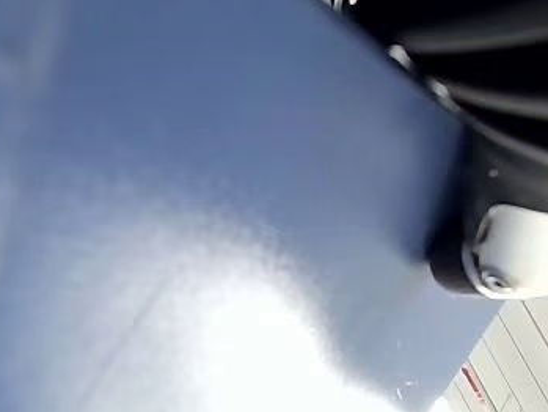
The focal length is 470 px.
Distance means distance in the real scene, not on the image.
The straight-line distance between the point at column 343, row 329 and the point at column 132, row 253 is 7.6 cm.
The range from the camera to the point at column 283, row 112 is 6.8 cm.
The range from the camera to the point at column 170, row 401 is 10.4 cm.
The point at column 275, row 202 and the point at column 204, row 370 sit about 4.5 cm from each other.
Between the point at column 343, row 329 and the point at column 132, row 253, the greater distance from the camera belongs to the point at column 343, row 329.
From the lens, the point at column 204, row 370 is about 10.7 cm away.
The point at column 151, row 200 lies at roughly 9.7 cm from the camera.
